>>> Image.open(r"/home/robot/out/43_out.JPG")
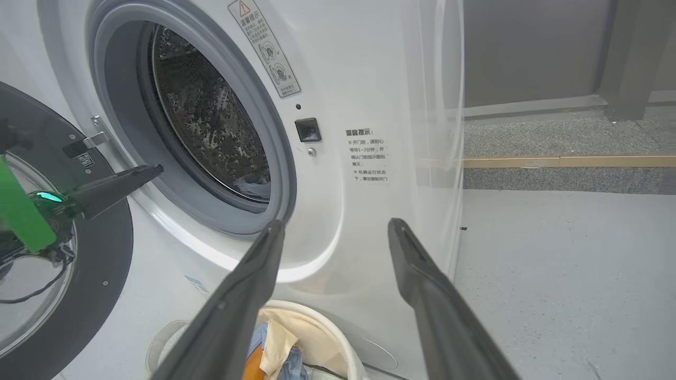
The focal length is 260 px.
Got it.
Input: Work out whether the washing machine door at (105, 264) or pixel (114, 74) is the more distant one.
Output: the washing machine door at (105, 264)
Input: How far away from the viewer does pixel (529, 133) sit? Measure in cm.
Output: roughly 83.8 centimetres
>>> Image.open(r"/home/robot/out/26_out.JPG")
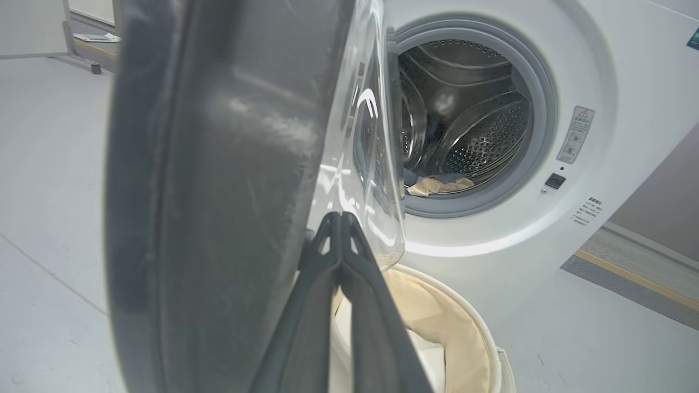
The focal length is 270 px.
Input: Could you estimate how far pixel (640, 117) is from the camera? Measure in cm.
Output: roughly 33.5 centimetres
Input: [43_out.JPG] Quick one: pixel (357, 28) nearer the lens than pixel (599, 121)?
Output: yes
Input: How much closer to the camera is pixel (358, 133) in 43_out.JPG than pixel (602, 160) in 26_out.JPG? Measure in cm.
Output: 17.1 centimetres
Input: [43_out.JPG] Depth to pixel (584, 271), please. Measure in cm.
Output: roughly 54.2 centimetres
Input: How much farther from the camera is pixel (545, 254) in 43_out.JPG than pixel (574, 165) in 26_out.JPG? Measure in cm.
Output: 20.1 centimetres
